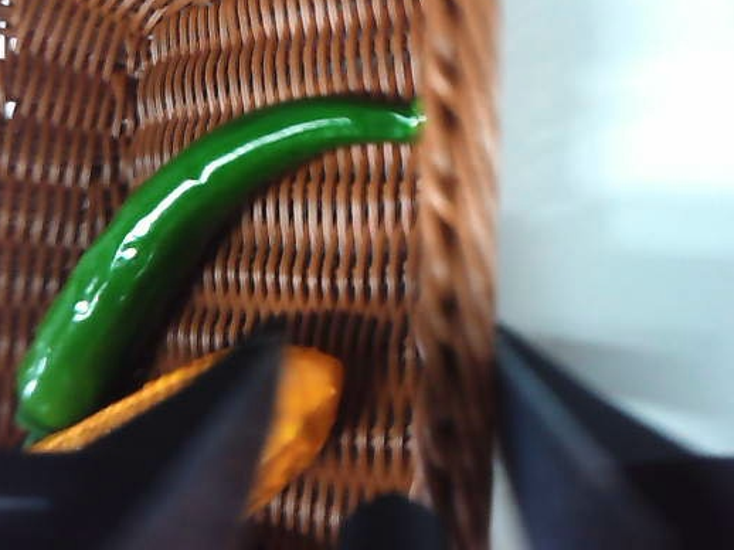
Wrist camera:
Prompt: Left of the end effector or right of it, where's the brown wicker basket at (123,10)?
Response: Left, that's it.

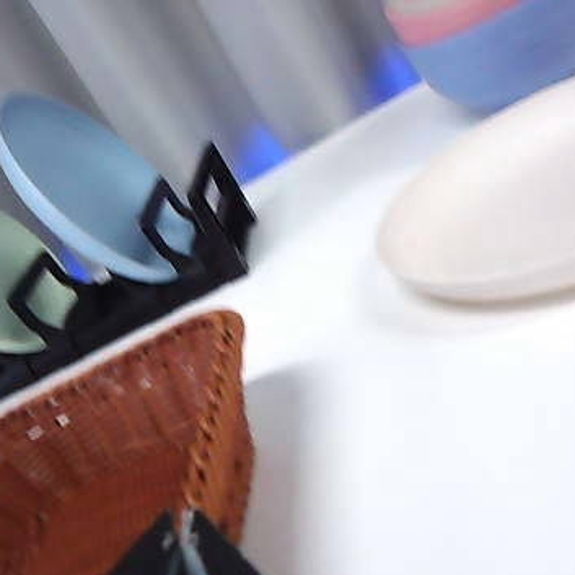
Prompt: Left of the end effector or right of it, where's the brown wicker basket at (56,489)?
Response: Left, that's it.

